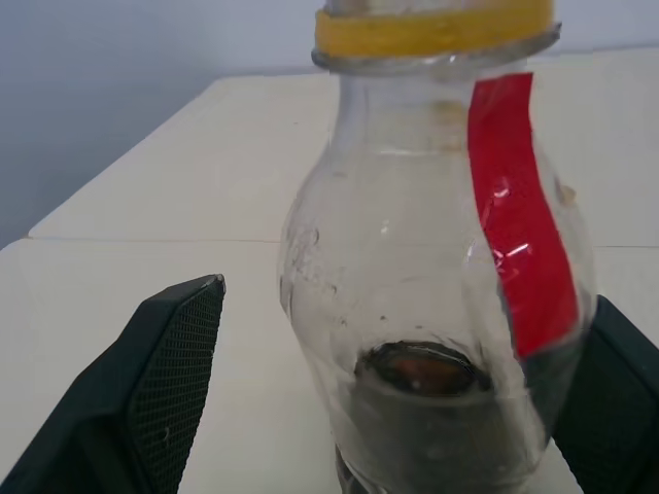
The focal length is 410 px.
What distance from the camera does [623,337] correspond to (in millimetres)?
68

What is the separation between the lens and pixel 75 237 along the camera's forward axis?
31.8 centimetres

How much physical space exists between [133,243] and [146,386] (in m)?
0.27

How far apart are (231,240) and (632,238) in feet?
0.79

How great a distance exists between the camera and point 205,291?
8.8cm

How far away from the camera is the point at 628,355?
0.212 ft

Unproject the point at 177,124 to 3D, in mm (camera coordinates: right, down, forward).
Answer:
(-193, -165, 520)

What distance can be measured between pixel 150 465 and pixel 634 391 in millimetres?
75

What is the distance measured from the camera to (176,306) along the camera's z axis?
0.07 m

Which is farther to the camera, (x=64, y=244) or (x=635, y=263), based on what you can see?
(x=64, y=244)

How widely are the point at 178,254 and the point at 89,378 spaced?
8.94 inches

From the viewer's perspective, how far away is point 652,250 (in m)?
0.21

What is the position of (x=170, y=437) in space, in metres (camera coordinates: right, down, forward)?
(-0.026, 0.031, 0.067)

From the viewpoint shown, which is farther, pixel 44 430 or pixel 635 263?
pixel 635 263

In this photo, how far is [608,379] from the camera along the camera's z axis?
6.7 cm

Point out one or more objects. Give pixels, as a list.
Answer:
- little dark drink (422, 372)

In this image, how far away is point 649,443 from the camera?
61 millimetres
